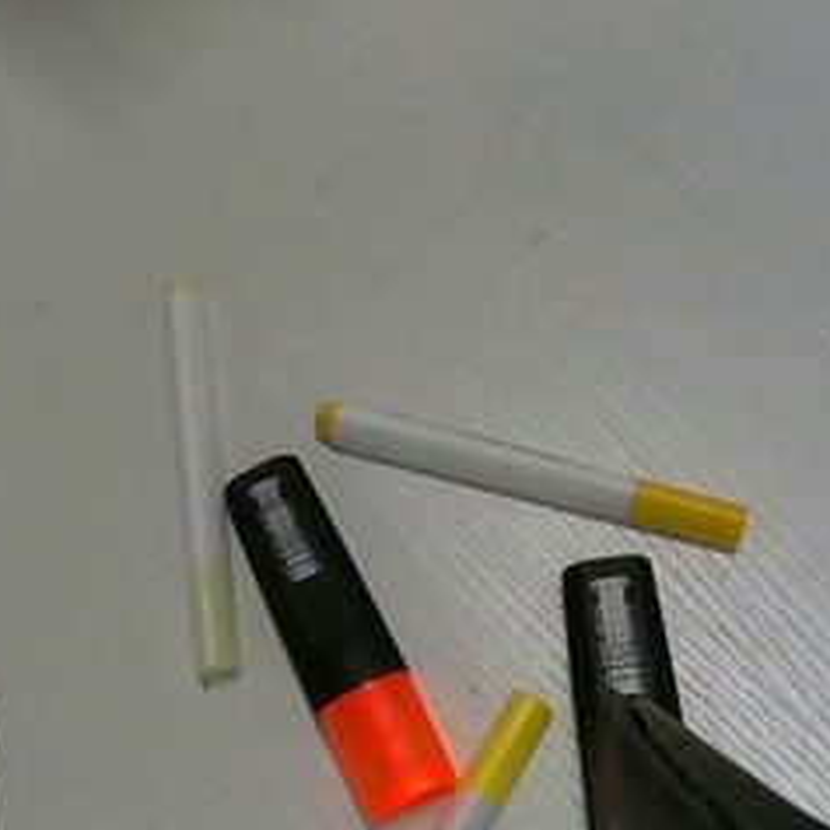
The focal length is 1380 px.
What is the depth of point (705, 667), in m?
0.361
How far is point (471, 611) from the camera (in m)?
0.376
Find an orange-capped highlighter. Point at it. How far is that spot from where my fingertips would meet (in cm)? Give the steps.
Where the fingertips would meet: pixel (285, 727), depth ≈ 14.9 cm
Orange-capped highlighter: pixel (337, 632), depth ≈ 36.6 cm
Ahead = object depth − fingertip depth = 36.6 − 14.9 = 21.7 cm
Right of the fingertips ≈ 0.5 cm
Down from the fingertips ≈ -0.1 cm
Distance = √(ahead² + right² + down²) = √(21.7² + 0.5² + (-0.1)²) = 21.7 cm
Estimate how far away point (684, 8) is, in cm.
42.2
